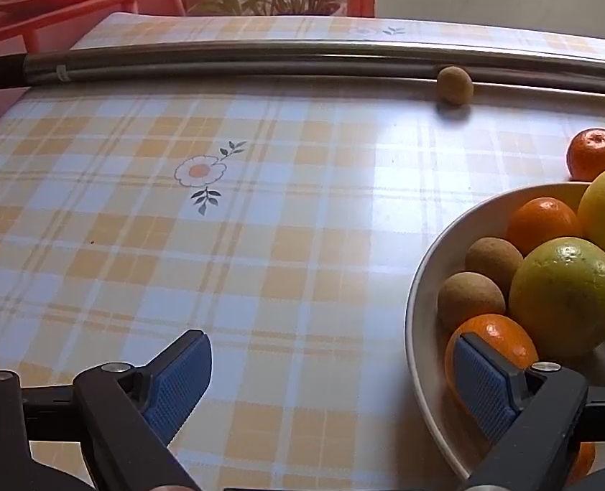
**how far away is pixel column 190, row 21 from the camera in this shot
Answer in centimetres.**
~51.7 cm

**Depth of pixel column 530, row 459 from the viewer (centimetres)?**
~6.9 cm

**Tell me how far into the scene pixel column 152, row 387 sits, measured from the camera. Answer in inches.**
~4.1 in

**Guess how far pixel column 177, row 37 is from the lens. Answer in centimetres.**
~47.9 cm

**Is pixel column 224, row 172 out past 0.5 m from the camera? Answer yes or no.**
No

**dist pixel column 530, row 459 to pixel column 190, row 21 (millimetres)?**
~541 mm

